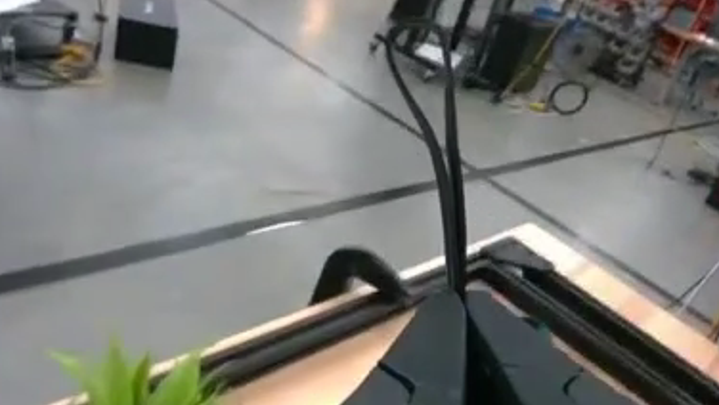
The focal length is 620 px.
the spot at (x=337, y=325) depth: 47 cm
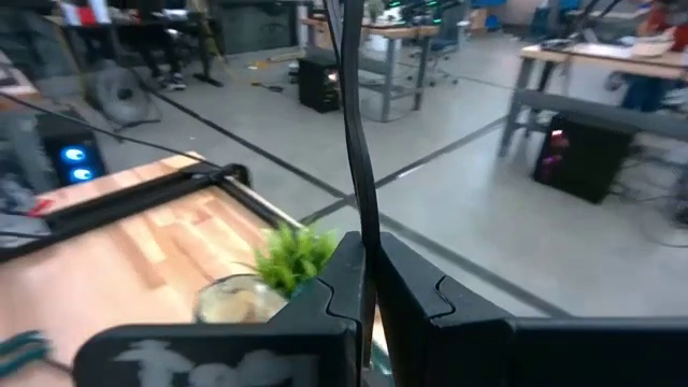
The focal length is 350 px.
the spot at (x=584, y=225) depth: 205 cm
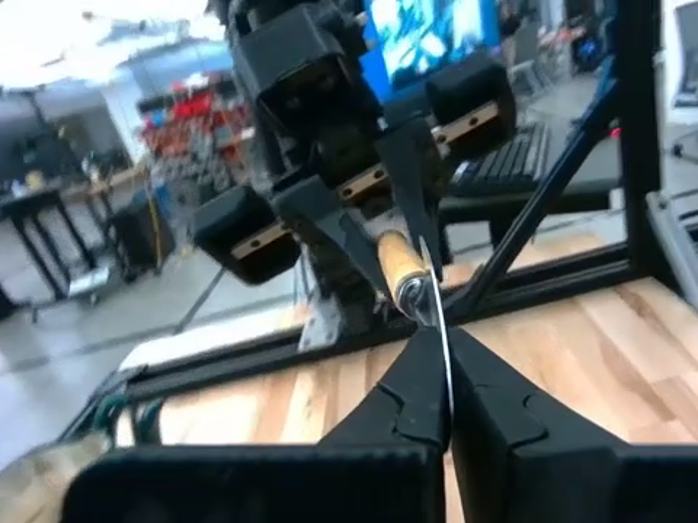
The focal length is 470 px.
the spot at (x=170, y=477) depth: 4 cm
